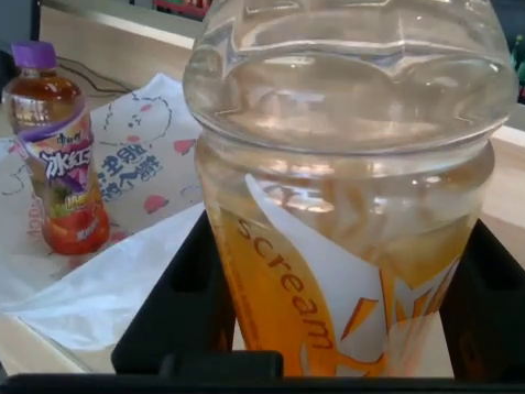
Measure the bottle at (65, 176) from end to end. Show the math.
Real size ≈ 20.1 cm
Edge pixels: (25, 42), (89, 252)
Apparent size = √((89 − 25)² + (252 − 42)²) = 220 px
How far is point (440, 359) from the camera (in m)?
0.331
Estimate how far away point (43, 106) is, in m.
0.284
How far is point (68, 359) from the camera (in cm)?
27.4
